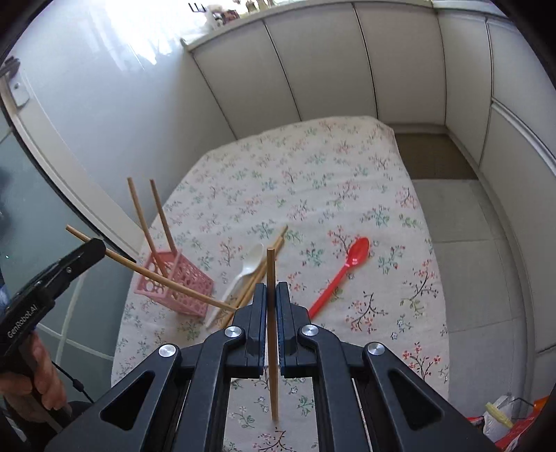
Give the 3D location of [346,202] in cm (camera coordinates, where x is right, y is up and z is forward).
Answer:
(13.4, 5.8, 36.4)

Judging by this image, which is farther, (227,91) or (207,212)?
(227,91)

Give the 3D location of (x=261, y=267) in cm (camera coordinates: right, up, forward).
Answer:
(-1.6, -5.3, 33.9)

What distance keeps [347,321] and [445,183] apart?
2.681 feet

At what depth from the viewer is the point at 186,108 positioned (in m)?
0.79

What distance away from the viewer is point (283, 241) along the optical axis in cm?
36.1

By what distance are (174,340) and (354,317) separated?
29.5cm

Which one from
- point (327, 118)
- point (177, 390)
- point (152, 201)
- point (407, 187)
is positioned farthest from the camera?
point (152, 201)

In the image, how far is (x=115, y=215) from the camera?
417mm

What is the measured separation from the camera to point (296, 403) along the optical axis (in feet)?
0.67

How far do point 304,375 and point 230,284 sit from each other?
293 mm

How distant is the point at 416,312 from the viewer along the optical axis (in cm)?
21.7

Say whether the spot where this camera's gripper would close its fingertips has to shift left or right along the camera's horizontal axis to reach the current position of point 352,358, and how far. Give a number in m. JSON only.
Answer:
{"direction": "right", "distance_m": 0.029}

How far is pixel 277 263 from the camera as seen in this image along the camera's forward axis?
1.120ft

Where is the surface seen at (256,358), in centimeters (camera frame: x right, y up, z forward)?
(-0.5, -4.4, 6.7)

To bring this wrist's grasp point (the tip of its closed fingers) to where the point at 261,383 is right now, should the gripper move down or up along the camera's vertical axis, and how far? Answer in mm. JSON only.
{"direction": "down", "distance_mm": 161}

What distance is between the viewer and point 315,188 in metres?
0.42

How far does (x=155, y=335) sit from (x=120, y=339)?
0.413 ft

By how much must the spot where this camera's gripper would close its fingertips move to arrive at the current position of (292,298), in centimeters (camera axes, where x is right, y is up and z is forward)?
(2.9, -5.6, 16.8)

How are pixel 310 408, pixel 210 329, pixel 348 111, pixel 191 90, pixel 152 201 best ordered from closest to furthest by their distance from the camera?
pixel 310 408 → pixel 210 329 → pixel 152 201 → pixel 191 90 → pixel 348 111

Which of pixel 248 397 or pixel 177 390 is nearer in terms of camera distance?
pixel 177 390

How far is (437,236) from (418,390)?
73.1cm

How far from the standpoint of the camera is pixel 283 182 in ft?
1.53

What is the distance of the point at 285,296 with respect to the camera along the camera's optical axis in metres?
0.11

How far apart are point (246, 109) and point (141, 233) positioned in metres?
0.87

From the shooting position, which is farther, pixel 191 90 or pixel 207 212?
pixel 191 90

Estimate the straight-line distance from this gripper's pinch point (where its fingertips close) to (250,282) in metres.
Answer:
0.21
